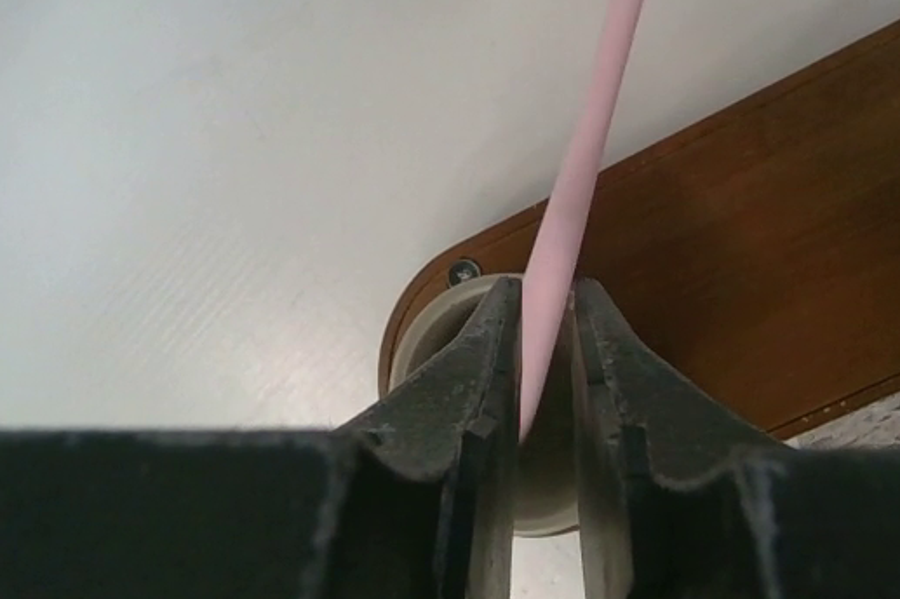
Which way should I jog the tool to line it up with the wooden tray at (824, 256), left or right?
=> right
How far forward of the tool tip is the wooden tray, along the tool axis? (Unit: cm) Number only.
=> 5.2
